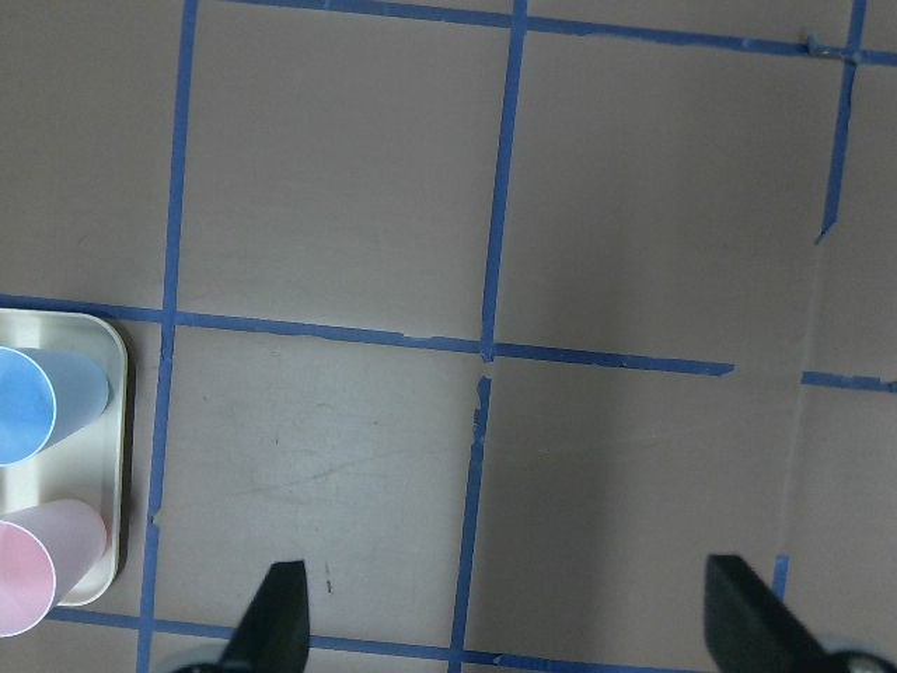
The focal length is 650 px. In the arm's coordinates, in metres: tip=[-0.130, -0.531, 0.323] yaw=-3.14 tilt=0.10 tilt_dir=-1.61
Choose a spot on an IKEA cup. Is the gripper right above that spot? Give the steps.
IKEA cup: at (53, 391)
Where the gripper would land: (471, 408)
Error right in the picture ≈ -0.263 m
Error up in the picture ≈ 0.024 m
Picture right, in the arm's axes = (cos(yaw), sin(yaw)) = (cos(-3.14), sin(-3.14)) = (-1.000, -0.002)
Picture up, in the arm's axes = (-sin(yaw), cos(yaw)) = (0.002, -1.000)
Move = error right × picture right + error up × picture up = -0.263 × (-1.000, -0.002) + 0.024 × (0.002, -1.000) = (0.263, -0.023) m
Goal = tip + move = (-0.130, -0.531) + (0.263, -0.023) = (0.133, -0.554) m
Distance to move = √(0.263² + (-0.023)²) = 0.264 m
Lined up (within 0.02 m)? 0.264 ≥ 0.02, so no
